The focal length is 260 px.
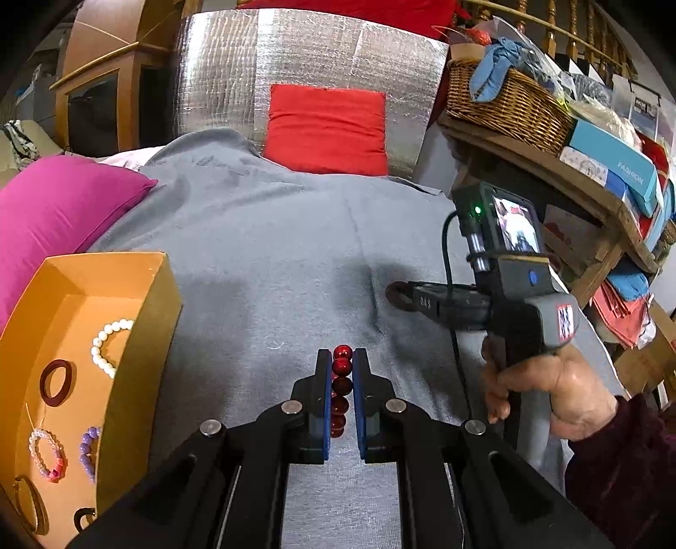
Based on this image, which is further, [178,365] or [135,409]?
[178,365]

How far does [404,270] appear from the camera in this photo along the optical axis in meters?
0.330

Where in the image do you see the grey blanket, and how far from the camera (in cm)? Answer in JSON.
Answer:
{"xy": [275, 254], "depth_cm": 31.6}

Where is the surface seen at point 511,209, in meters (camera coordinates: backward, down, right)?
(-0.157, -0.060, 0.131)

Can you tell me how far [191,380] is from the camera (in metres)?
0.179

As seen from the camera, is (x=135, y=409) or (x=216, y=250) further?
(x=216, y=250)

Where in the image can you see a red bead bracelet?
(341, 389)

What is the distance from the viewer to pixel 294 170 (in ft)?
2.229

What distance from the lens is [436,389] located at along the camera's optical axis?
0.204 metres

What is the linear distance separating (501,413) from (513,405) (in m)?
0.010

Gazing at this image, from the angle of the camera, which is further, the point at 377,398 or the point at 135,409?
the point at 135,409

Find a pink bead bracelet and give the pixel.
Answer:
[47, 454]

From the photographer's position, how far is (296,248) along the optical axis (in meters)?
0.332

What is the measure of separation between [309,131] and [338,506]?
2.813 ft

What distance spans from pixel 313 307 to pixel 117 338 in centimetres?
20.3

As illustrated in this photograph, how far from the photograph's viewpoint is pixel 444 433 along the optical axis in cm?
6.7

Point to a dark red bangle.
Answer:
(55, 382)

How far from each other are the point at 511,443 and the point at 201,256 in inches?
14.68

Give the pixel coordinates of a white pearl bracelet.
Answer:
(106, 342)

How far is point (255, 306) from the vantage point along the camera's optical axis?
251mm

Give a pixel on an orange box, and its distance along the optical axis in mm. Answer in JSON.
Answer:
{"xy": [140, 338], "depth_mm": 140}

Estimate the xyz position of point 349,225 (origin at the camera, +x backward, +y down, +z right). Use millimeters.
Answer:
(-404, -102, 19)

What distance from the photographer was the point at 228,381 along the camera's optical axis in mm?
187
